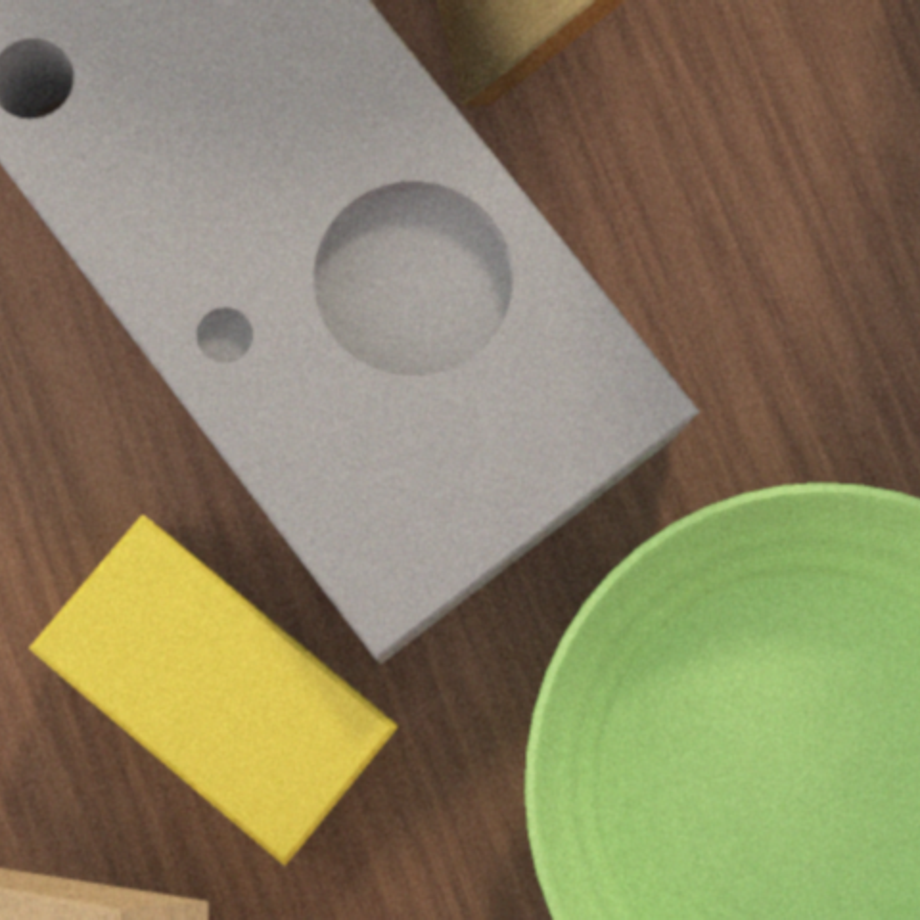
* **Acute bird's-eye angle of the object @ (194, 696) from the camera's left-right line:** 39°
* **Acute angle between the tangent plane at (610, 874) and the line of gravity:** 39°
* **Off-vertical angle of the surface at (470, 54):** 31°
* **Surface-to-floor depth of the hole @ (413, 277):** 0.5 cm
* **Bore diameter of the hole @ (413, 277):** 3.1 cm
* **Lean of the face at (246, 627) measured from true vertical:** 90°
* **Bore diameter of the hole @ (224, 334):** 0.9 cm
